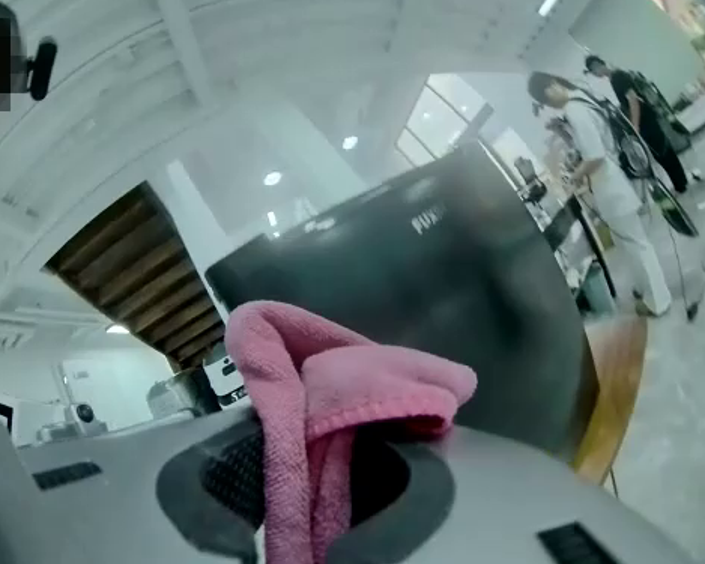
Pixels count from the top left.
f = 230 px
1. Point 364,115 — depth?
~519 centimetres
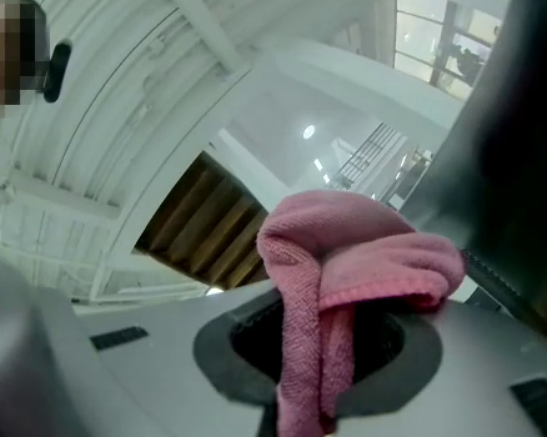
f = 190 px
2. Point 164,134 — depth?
~145 centimetres
